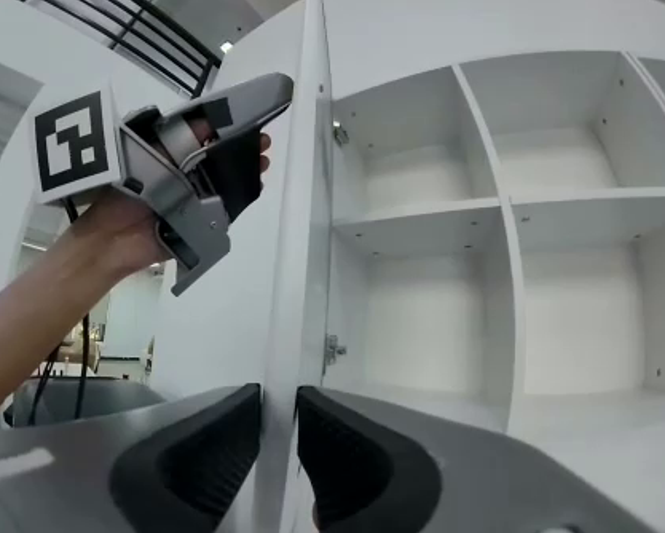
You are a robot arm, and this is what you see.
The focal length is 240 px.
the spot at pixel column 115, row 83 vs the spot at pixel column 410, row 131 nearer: The spot at pixel column 410, row 131.
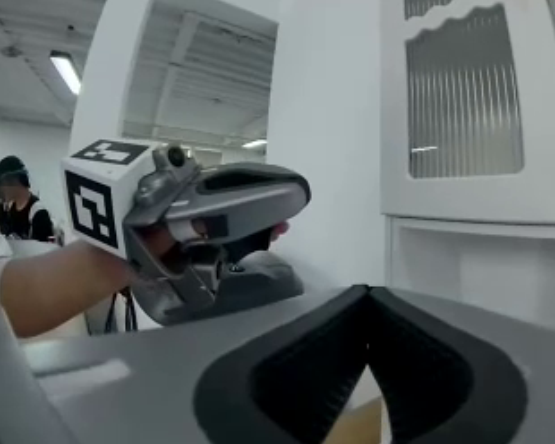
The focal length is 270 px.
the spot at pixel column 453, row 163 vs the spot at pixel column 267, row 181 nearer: The spot at pixel column 267, row 181.
